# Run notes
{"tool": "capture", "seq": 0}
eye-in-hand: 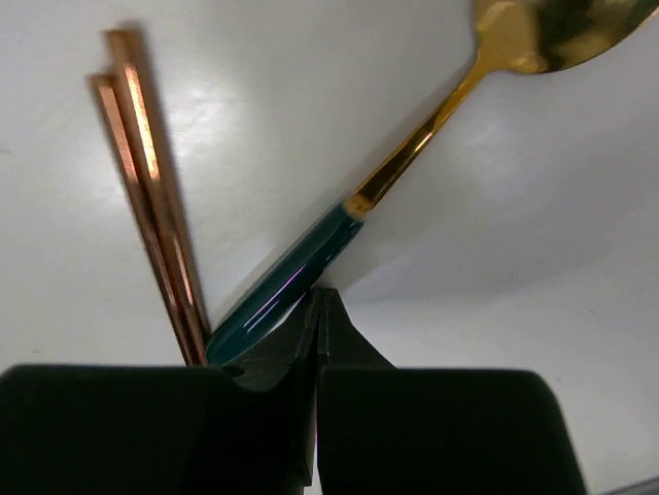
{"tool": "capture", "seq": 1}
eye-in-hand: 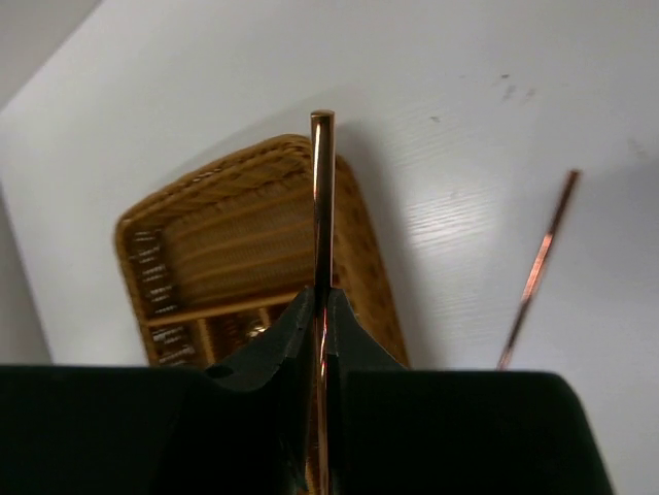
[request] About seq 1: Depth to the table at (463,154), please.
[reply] I'd estimate 30.8 cm.
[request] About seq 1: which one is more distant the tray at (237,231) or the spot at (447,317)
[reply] The tray at (237,231) is the farther one.
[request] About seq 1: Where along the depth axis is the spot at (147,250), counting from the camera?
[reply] The depth is 46.7 cm.
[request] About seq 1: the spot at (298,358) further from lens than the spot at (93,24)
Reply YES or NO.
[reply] NO
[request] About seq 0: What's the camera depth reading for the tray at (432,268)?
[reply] 14.4 cm or so.
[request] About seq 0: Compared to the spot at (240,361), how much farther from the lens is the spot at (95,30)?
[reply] Approximately 2.1 cm.
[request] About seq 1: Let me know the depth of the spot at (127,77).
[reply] The camera is 48.5 cm from the spot at (127,77).
